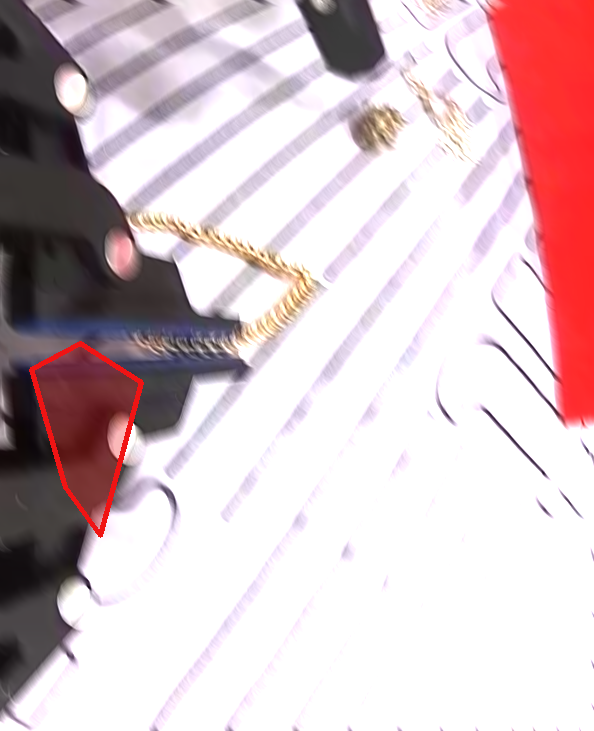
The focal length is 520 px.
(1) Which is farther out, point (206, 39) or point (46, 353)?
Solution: point (206, 39)
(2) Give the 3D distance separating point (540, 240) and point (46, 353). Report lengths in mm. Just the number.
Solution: 197
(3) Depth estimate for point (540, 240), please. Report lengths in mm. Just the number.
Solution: 208
